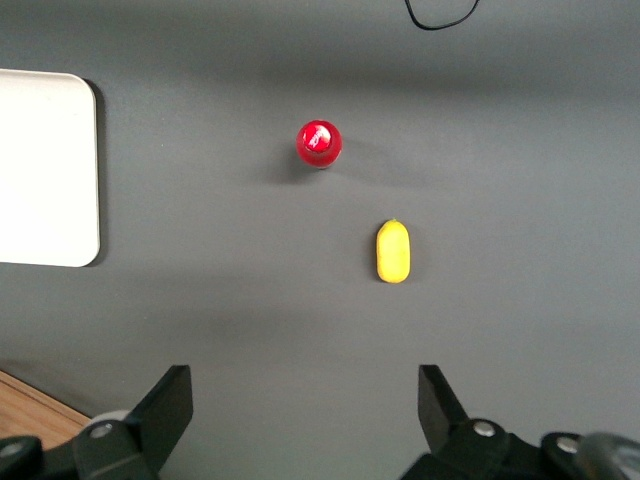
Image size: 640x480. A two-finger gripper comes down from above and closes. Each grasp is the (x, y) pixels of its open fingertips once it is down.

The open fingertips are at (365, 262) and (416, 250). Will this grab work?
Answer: Yes

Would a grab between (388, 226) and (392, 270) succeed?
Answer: No

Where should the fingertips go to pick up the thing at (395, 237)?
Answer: [[368, 249], [413, 248]]

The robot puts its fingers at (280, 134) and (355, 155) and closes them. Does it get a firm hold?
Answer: Yes

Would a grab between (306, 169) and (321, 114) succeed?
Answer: Yes

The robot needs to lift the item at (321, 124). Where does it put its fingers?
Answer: [[288, 151], [350, 139]]

